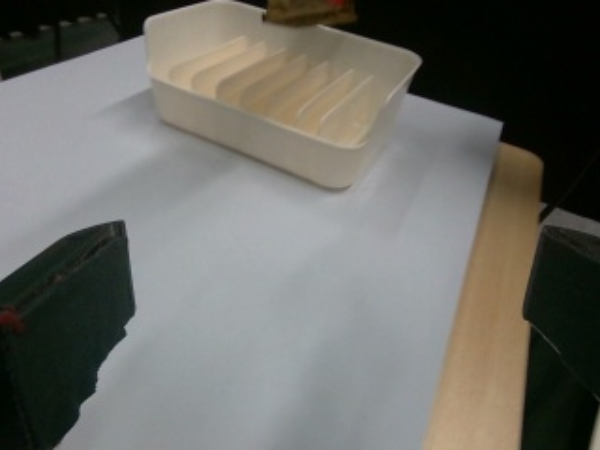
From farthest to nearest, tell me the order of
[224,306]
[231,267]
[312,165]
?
1. [312,165]
2. [231,267]
3. [224,306]

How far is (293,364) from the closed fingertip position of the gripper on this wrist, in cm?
14.1

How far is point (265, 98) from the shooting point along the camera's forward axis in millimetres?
361

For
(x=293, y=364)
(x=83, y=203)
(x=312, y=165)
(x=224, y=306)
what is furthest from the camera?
(x=312, y=165)

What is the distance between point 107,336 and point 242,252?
0.217m

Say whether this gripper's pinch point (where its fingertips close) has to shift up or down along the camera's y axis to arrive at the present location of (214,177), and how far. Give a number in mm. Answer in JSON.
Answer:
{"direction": "up", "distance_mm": 49}

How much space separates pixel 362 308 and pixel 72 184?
24.6 centimetres

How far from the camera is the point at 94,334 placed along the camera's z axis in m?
0.072

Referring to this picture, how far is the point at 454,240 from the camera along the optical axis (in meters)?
0.337

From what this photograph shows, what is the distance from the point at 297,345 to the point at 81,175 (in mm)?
230

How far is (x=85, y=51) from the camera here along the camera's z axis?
6.554 feet

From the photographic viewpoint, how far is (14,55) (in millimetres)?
1908

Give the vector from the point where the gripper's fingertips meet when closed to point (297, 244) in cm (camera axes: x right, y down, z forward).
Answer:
(-0.9, 0.7, 19.3)

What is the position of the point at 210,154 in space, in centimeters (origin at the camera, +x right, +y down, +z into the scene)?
(-8.4, -6.6, 37.9)

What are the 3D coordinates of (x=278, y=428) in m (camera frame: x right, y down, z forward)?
(-0.011, 0.104, 0.206)

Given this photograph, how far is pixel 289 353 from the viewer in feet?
0.783

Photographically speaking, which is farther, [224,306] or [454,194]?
[454,194]

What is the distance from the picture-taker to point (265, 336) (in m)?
0.245

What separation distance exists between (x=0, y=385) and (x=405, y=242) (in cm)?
29.9

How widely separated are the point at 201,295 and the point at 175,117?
0.205 metres

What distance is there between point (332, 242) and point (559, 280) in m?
0.236

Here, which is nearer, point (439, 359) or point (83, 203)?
point (439, 359)

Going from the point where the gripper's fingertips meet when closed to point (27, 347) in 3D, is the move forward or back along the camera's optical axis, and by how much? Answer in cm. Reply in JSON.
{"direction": "back", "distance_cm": 5.8}

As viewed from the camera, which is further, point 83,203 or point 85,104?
point 85,104

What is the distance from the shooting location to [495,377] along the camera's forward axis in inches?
10.57

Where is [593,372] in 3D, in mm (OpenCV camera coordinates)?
(51, 26, 72)

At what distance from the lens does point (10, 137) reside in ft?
1.167
